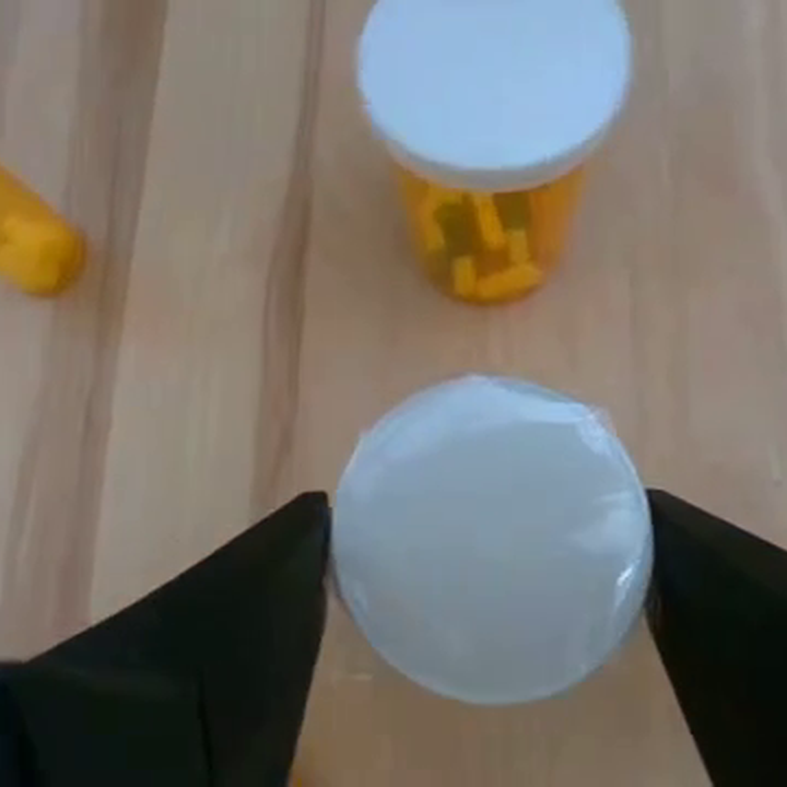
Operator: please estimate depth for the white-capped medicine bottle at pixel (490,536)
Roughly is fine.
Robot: Seen from the camera, the white-capped medicine bottle at pixel (490,536) lies at a depth of 0.09 m.
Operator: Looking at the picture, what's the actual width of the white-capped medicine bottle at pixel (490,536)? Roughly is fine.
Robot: The white-capped medicine bottle at pixel (490,536) measures 0.04 m across.
